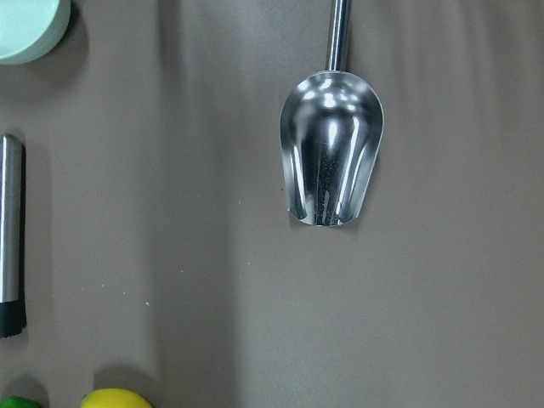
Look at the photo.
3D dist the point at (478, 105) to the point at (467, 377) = 26.9 cm
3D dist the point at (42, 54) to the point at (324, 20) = 29.0 cm
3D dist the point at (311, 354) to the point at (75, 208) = 28.8 cm
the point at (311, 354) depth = 39.4 cm
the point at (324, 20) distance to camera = 40.6 cm
